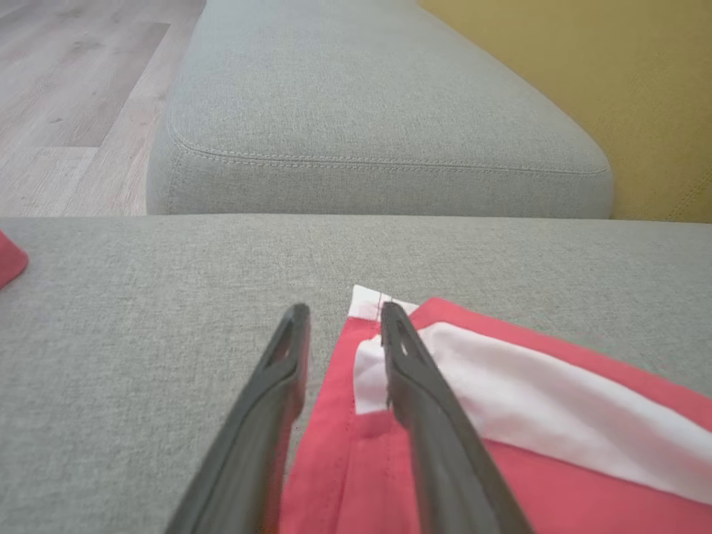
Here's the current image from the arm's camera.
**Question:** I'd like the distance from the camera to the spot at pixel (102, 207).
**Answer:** About 73.8 cm.

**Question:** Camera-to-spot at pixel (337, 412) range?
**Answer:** About 12.2 cm.

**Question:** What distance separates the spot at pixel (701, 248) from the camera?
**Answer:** About 26.0 cm.

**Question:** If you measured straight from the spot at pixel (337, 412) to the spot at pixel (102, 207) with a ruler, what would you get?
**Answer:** About 82.8 cm.

